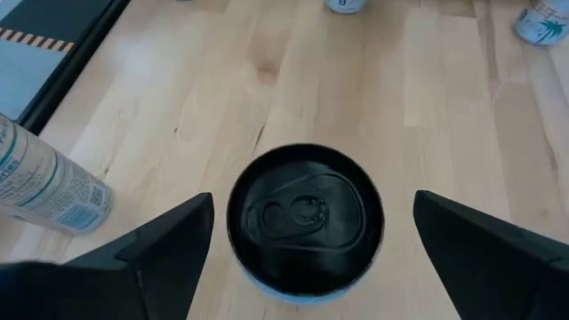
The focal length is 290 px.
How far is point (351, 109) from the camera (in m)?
0.311
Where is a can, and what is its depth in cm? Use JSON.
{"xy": [54, 196], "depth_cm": 20.0}
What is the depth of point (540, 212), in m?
0.257
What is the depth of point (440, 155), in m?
0.284
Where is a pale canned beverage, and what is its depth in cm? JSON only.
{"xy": [542, 28], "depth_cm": 33.4}
